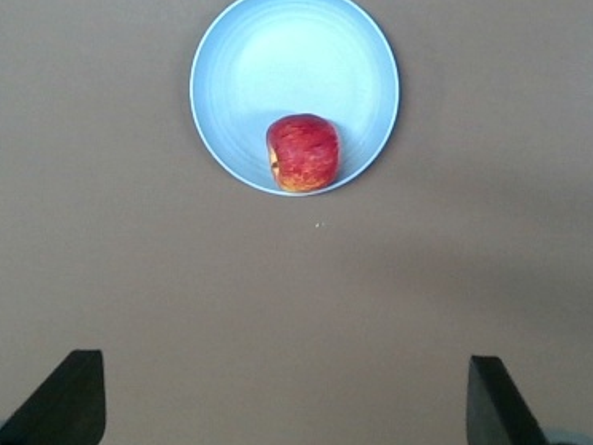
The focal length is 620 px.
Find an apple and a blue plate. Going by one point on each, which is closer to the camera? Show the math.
Apple: pixel (305, 150), depth: about 54.5 cm
Blue plate: pixel (294, 48), depth: about 60.1 cm
Compare the depths: 54.5 < 60.1
Closer to the camera: apple
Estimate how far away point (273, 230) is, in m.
0.63
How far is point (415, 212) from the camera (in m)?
0.62
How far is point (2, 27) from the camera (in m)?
0.63
